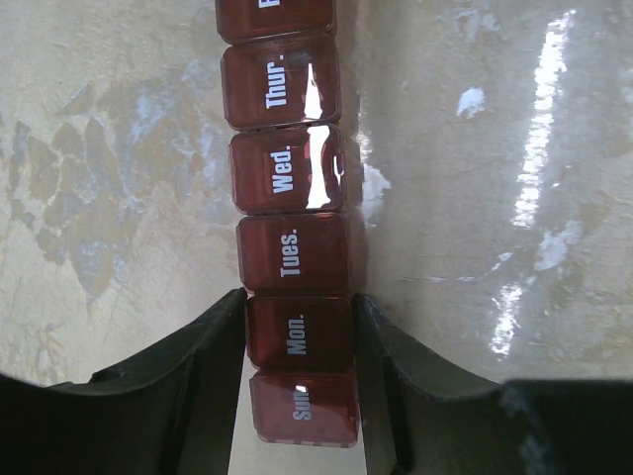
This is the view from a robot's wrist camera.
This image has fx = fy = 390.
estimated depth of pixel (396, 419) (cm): 7.2
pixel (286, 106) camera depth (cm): 12.7
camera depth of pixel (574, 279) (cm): 13.3
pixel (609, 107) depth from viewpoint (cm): 12.4
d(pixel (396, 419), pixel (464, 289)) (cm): 8.2
